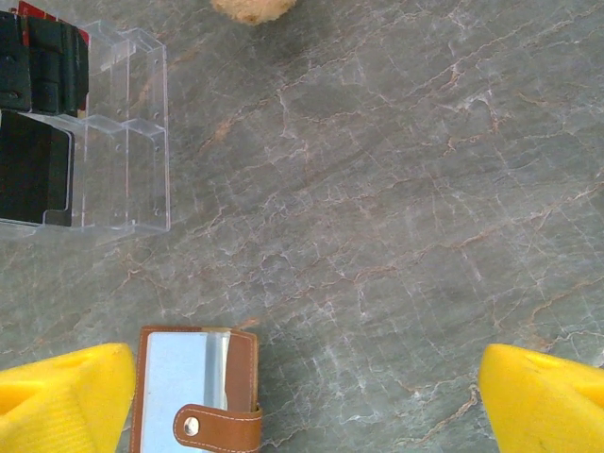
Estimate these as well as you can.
[INFO] nearer item, the surface at (427, 211) vs the surface at (84, 416): The surface at (84, 416).
[INFO] nearer item, the surface at (358, 367) vs the surface at (498, 373): The surface at (498, 373).
[INFO] nearer item, the surface at (95, 142) vs the surface at (401, 438): The surface at (401, 438).
